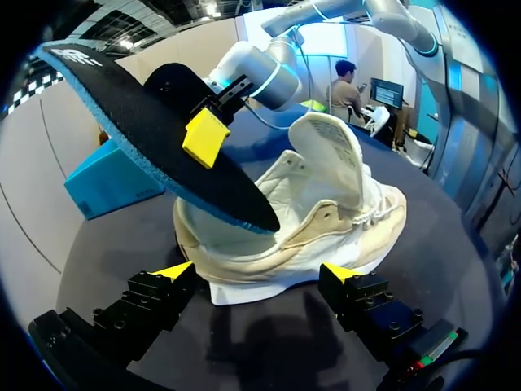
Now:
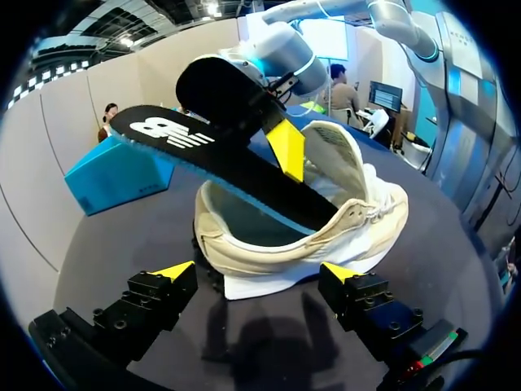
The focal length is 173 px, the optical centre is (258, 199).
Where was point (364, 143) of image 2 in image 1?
[364, 141]
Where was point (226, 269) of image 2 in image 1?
[209, 277]
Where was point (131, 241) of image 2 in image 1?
[128, 245]
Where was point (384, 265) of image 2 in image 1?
[380, 271]
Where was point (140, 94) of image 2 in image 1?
hidden
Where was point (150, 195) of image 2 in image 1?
[147, 199]
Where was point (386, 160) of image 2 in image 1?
[385, 159]
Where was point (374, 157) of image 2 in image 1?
[374, 156]
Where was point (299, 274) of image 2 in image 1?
[287, 280]
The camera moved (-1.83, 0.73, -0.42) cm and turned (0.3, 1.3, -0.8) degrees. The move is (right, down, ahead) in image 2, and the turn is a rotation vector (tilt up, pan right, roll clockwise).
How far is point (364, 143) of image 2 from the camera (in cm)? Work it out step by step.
Match in image 1: (364, 141)
Lens distortion: too large to triangulate
Estimated depth ≈ 45.1 cm
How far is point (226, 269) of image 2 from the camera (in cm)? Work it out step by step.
Match in image 1: (209, 277)
Lens distortion: too large to triangulate
Estimated depth ≈ 13.8 cm
